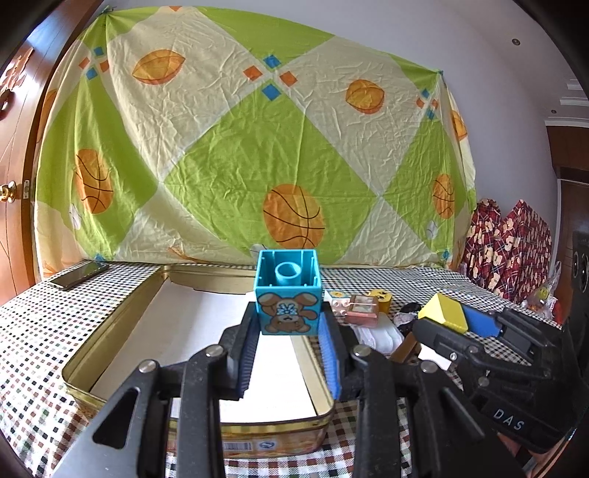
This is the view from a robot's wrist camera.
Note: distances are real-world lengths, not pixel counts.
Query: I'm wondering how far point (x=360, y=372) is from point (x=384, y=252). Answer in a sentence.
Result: A straight line from point (x=384, y=252) to point (x=360, y=372) would be 0.600 m long.
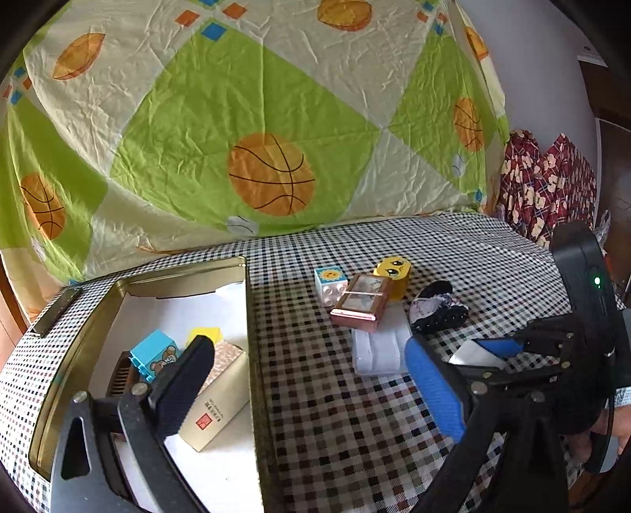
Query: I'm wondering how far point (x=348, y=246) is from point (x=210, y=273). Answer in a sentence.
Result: A straight line from point (x=210, y=273) to point (x=348, y=246) would be 0.238 m long.
